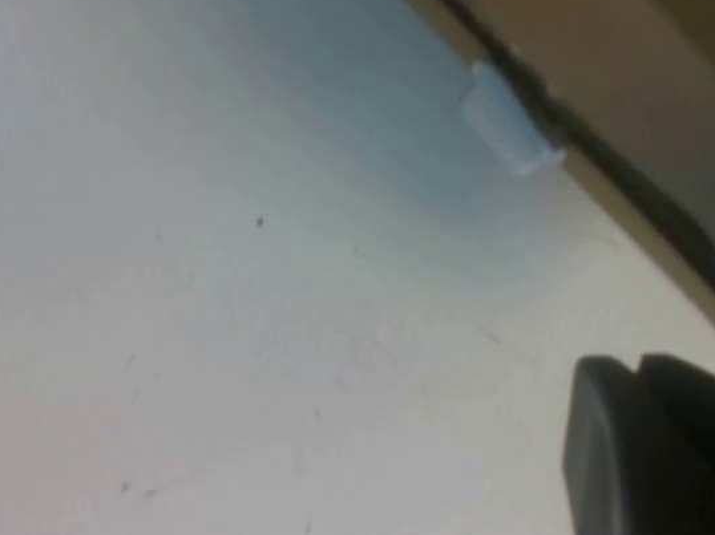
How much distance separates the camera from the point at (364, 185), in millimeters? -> 366mm
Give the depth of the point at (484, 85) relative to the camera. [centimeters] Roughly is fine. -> 23cm
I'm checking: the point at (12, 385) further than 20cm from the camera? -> yes
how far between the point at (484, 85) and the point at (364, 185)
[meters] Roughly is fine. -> 0.14m
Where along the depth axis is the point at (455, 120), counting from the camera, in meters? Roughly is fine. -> 0.38m
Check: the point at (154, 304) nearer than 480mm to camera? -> yes
